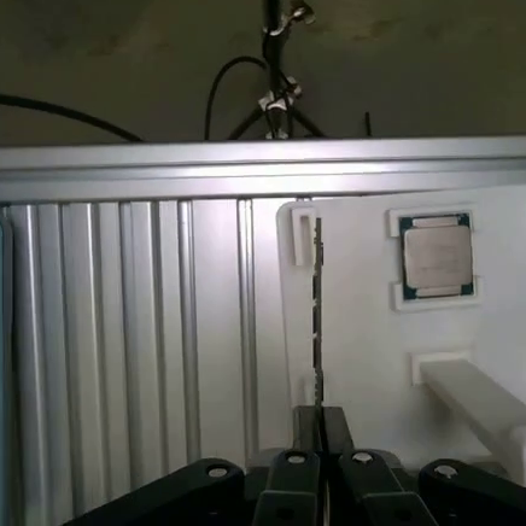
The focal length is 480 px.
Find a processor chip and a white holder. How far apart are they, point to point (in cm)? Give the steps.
Processor chip: at (436, 256), depth ≈ 29.7 cm
White holder: at (363, 346), depth ≈ 31.2 cm
Difference in the image plane ≈ 7.4 cm
Depth difference = 31.2 - 29.7 = 1.5 cm
Straight-line distance = √(difference in the image plane² + depth difference²) = √(7.4² + 1.5²) = 7.6 cm
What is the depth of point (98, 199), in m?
0.314
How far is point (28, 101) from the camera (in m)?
0.399
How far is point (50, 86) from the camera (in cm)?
116.6
